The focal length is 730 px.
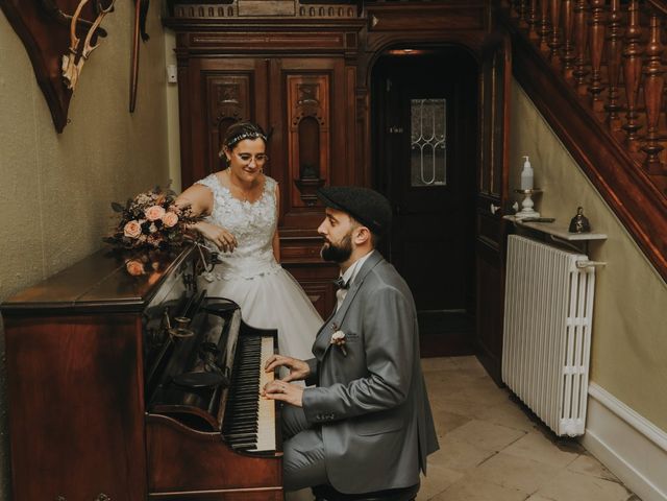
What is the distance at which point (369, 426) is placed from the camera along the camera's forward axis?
2227 millimetres

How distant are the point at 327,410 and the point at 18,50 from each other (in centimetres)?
141

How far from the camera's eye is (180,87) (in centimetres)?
519

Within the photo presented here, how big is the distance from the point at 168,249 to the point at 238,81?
2.82 metres

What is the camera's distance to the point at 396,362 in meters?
2.14

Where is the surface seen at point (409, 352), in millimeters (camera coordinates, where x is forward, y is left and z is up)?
(2172, -224, -301)

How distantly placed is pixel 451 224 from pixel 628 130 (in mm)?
3561

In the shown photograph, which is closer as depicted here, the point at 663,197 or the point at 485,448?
the point at 663,197

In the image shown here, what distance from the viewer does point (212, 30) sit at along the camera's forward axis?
16.9 feet

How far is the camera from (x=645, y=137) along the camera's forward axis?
3.57m

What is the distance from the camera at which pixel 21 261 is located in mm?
2160

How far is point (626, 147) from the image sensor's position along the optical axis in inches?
138

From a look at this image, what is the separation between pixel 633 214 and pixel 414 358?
170 cm

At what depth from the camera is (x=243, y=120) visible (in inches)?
208

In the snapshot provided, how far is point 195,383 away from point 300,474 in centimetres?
47

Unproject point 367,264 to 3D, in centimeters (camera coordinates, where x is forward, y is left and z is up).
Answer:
(231, -11, -4)

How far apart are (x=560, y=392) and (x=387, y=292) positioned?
2.22 metres

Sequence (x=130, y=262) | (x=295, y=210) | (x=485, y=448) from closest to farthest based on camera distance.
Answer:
(x=130, y=262), (x=485, y=448), (x=295, y=210)

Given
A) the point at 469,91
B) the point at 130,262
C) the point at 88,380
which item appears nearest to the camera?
the point at 88,380

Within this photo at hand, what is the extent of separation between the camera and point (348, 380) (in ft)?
7.52

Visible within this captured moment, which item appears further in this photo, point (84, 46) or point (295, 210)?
point (295, 210)

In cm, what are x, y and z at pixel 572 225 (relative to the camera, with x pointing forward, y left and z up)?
(389, -127, 13)

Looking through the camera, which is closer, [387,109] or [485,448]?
[485,448]
